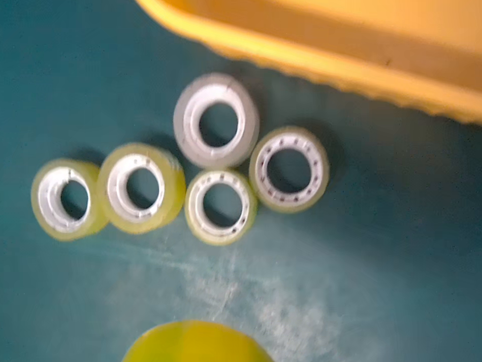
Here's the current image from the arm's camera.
Q: What distance is the yellow-green tape roll at (208, 232) from the camera at in centimeters? Round it.
A: 19
Q: To grasp the yellowish roll at (59, 173), what opening width is needed in centimeters? Round it.
A: 4
Q: Could you estimate how far the yellowish roll at (59, 173) is from the camera in centimeters? Round it.
A: 20
Q: Distance, the yellow-green tape roll at (208, 232) to the yellowish roll at (59, 173) in centimeters? Round it.
A: 10
